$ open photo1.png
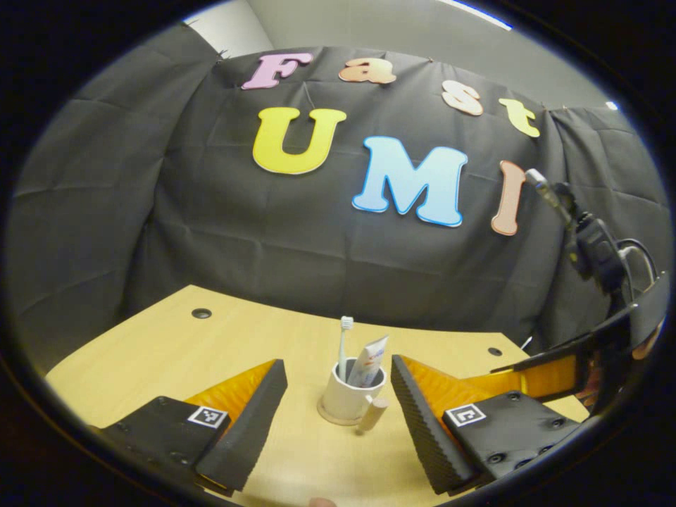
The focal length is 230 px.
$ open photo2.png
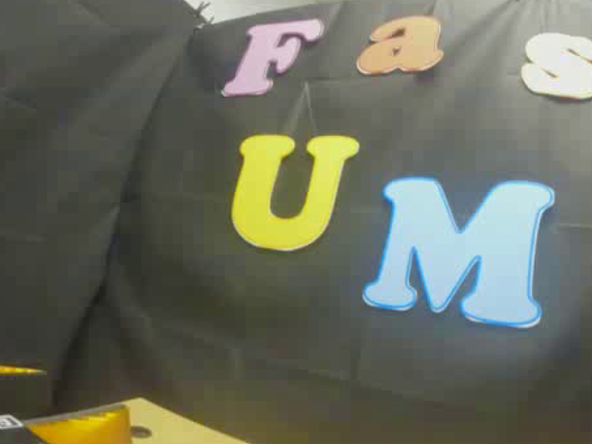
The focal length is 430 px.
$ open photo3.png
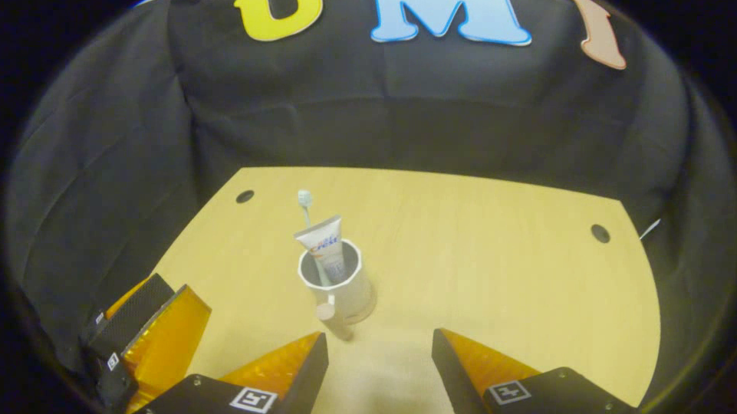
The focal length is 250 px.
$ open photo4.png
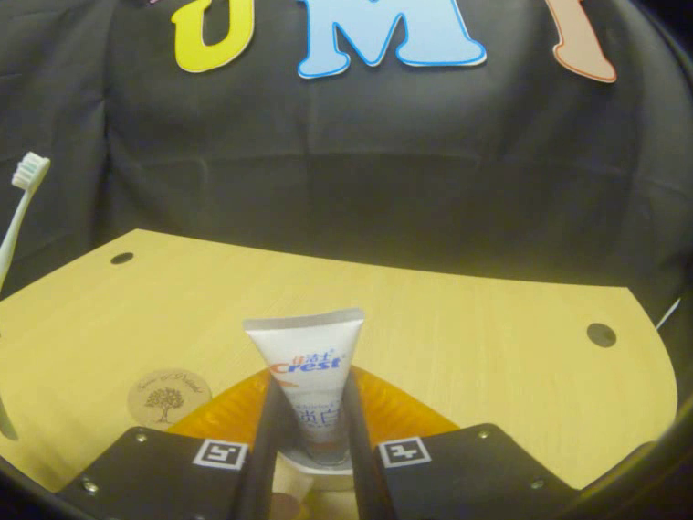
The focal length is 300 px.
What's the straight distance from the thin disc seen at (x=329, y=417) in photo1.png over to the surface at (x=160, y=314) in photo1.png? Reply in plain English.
The 3D distance between the thin disc seen at (x=329, y=417) in photo1.png and the surface at (x=160, y=314) in photo1.png comes to 51.9 cm.
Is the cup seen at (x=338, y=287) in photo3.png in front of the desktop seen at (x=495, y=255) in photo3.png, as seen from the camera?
yes
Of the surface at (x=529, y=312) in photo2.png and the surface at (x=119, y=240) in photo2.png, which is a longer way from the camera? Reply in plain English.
Comparing the surface at (x=529, y=312) in photo2.png with the surface at (x=119, y=240) in photo2.png, the object at greater depth is the surface at (x=119, y=240) in photo2.png.
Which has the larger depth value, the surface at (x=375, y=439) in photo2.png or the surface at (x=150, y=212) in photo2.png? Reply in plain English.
Checking the surface at (x=375, y=439) in photo2.png against the surface at (x=150, y=212) in photo2.png, the farther from the camera turns out to be the surface at (x=150, y=212) in photo2.png.
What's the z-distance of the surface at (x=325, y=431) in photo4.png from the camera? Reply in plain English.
Measured from the camera, the surface at (x=325, y=431) in photo4.png is 13.0 cm away.
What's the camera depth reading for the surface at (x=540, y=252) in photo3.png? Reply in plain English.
From the look of it, the surface at (x=540, y=252) in photo3.png is 34.5 cm from the camera.
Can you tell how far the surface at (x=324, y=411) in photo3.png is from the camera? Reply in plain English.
Looking through the camera, the surface at (x=324, y=411) in photo3.png is about 21.0 cm away.
